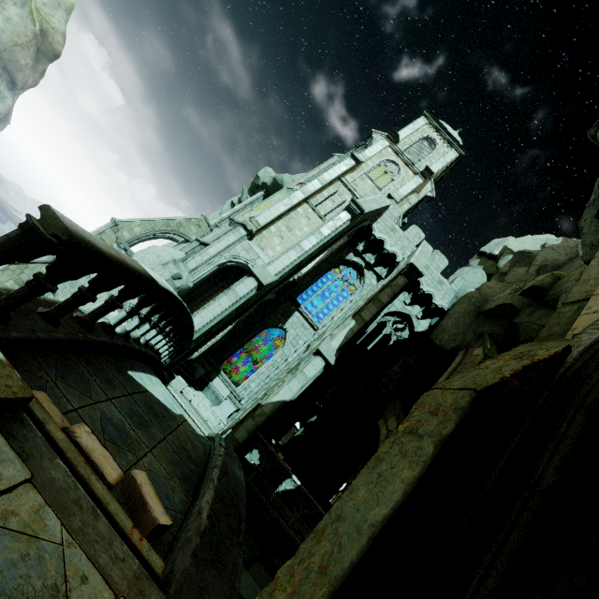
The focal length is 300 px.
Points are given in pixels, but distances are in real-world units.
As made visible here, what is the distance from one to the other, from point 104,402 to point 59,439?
1537 mm

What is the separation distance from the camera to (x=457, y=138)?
29.0 m

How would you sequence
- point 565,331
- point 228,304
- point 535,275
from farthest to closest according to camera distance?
point 535,275, point 228,304, point 565,331

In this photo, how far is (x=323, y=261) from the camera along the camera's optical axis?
20.1 metres

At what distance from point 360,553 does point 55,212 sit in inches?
144

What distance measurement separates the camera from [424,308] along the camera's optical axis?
20.2 meters

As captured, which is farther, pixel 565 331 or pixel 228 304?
pixel 228 304

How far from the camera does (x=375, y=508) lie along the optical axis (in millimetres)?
2445

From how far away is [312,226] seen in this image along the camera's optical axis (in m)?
20.8

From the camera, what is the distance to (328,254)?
65.2 feet

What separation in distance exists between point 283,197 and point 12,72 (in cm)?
5403

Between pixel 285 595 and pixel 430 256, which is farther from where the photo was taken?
pixel 430 256

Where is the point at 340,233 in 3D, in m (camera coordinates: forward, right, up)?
(15.73, 2.14, 3.47)

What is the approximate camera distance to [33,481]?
204cm

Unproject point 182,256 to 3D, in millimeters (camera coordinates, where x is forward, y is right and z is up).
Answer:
(17500, -6809, 2488)

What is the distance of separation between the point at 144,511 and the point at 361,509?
218 centimetres

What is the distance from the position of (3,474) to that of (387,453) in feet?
9.53

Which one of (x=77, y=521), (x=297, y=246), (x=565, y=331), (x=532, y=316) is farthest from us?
(x=532, y=316)

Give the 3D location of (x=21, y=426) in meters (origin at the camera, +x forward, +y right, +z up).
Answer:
(2.33, -2.16, -0.99)

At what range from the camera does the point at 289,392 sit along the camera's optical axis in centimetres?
1144

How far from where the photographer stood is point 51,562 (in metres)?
1.61

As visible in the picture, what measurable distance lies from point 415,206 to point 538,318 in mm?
14702

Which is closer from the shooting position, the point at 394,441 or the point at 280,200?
the point at 394,441
